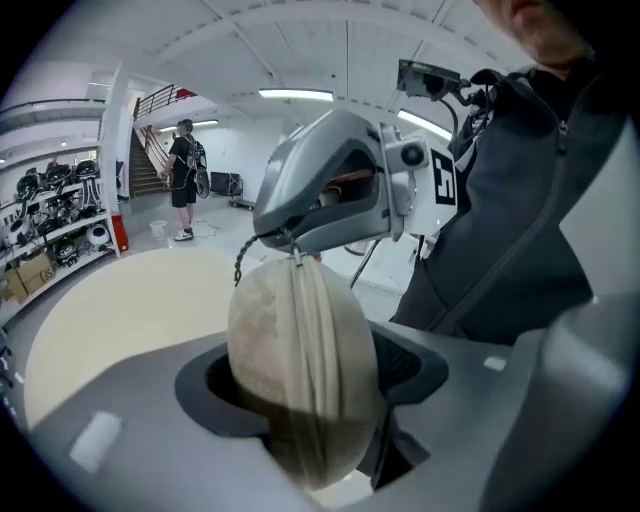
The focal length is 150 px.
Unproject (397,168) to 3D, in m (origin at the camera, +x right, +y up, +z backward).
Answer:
(0.078, 0.078, -0.120)

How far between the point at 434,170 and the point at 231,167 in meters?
5.83

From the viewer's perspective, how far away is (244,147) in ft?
13.23

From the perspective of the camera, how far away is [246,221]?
3466mm

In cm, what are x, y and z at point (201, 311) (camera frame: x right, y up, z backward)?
(-33.3, -17.6, -36.8)

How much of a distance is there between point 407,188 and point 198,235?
10.147ft

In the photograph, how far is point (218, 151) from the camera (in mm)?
4115

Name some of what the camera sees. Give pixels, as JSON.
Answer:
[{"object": "stairs", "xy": [148, 167]}, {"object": "person", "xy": [185, 181]}]

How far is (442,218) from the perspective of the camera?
12.8 cm

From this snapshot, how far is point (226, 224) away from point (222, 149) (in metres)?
3.30

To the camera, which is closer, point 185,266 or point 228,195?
point 185,266

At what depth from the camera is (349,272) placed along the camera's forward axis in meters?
0.76

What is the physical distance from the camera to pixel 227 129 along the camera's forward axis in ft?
12.41

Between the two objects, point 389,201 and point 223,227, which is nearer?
point 389,201

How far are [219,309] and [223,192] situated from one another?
4963 millimetres

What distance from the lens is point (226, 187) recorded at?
4066 mm

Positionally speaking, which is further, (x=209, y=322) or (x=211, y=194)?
(x=211, y=194)

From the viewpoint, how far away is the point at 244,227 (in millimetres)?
3125
